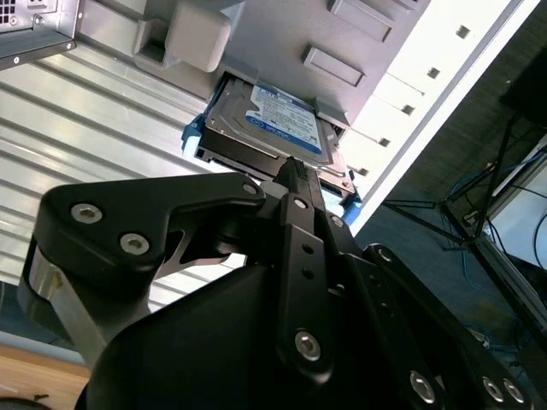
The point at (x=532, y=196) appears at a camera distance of 118.6 cm.
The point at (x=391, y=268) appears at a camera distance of 11.3 cm.
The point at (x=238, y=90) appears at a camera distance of 26.3 cm.
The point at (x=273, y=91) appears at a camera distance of 30.1 cm.
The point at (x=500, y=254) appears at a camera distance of 102.0 cm.
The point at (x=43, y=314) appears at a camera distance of 8.6 cm.
